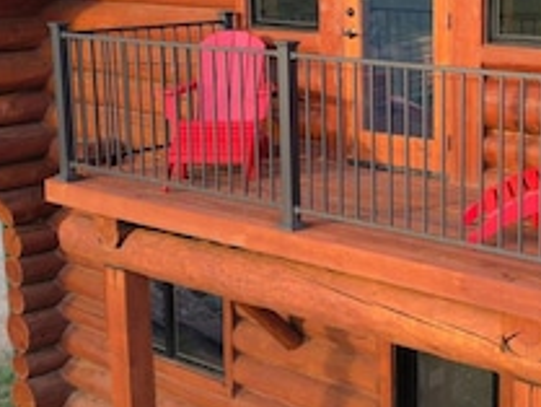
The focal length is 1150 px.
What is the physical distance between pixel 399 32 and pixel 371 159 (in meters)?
0.94

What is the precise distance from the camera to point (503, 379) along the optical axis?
26.6ft

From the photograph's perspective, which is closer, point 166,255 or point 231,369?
point 166,255

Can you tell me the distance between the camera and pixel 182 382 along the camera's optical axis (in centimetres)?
1107

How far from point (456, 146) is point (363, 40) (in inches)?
45.6

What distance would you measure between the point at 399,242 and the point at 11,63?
5.80 m

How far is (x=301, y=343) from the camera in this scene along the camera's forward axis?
9.71 meters

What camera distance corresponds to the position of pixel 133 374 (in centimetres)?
845

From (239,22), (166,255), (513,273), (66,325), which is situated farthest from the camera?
(66,325)

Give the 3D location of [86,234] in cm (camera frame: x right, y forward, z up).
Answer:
(-129, 845, -22)

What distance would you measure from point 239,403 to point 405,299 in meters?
4.41

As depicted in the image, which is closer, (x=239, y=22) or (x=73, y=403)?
(x=239, y=22)

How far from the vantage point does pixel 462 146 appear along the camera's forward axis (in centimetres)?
693

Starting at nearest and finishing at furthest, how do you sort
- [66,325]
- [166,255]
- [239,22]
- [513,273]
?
[513,273], [166,255], [239,22], [66,325]

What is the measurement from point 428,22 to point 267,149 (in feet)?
5.08

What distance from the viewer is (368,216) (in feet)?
22.6

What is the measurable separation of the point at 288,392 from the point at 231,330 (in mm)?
864

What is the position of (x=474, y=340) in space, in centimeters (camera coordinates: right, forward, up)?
(107, 596, -72)

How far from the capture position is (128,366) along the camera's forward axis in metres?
8.45

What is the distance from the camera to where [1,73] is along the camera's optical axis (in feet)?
36.2

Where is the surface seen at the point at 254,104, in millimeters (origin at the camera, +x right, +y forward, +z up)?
(-99, 8026, 680)

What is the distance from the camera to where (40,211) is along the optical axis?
11985 mm

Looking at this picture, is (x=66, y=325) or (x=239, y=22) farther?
(x=66, y=325)
